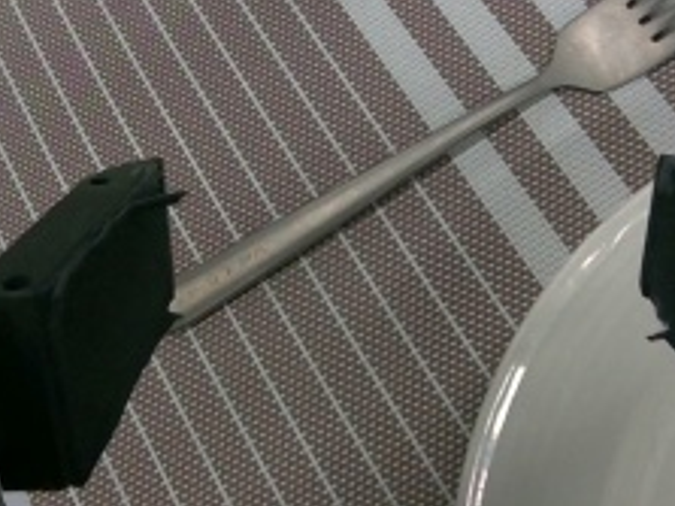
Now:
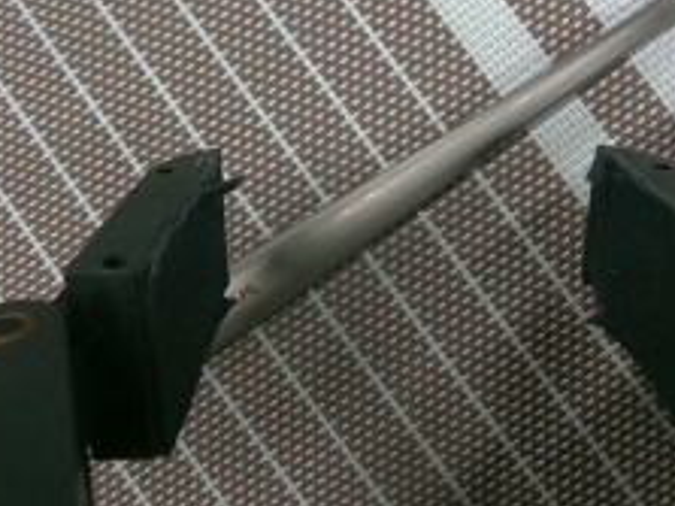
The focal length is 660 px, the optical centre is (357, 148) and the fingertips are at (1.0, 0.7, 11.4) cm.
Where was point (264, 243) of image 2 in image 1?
[236, 238]
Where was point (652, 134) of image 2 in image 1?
[535, 163]
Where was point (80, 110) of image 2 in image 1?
[124, 143]
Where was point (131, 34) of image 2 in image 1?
[165, 96]
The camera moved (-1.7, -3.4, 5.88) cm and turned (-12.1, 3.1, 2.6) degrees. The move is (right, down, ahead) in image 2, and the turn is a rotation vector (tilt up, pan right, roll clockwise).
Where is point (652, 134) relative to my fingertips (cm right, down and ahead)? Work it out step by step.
In image 1: (535, 163)
Lens distortion: small
Corrected for the turn = (535, 163) rotated by (12.1, -3.1, -2.6) degrees = (497, 15)
Shift in x = 497 - 652 = -155 px
Pixels from centre = 497 - 357 = 140 px
Depth = (focal length · move right - pixels from centre · move ahead) / shift = (660 · (-1.7) - 140 · 5.88) / (-155) = (-1122 - 823.2) / (-155) = -1945.2 / (-155) = 12.5 cm
Right of the camera = (x - centre x) · depth / focal length = (652 - 357) · 12.5 / 660 = 5.6 cm
Down from the camera = (y - centre y) · depth / focal length = (134 - 148) · 12.5 / 660 = -0.3 cm
From the fingertips = (right, down, depth) - fingertips = (5.6, -0.3, 12.5) - (1.0, 0.7, 11.4) = (4.6, -1.0, 1.1) cm
Would the fingertips close on that exact spot? maybe
